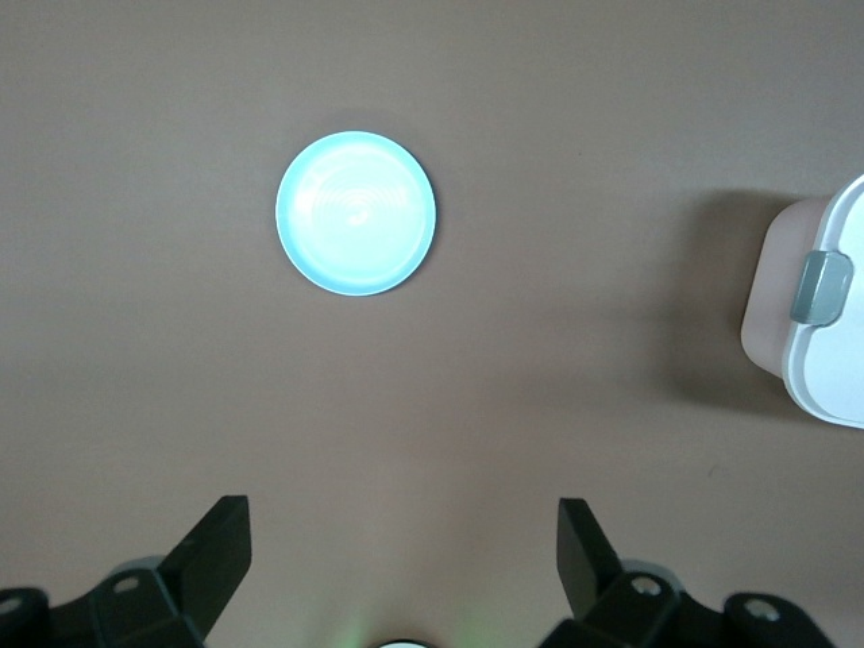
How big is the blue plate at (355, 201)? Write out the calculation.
Real size ≈ 18.4 cm
Opposite edges: (355, 131), (355, 294)
Size in the image = 294 - 131 = 163 px
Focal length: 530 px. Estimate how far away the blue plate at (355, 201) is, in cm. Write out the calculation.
Depth = focal length · real size / size in the image = 530 · 18.4 / 163 = 59.8 cm
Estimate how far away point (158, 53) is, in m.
0.592
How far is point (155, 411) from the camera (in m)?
0.668
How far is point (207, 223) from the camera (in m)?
0.623
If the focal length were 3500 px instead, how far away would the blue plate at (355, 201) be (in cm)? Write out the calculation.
Depth = focal length · real size / size in the image = 3500 · 18.4 / 163 = 395.1 cm
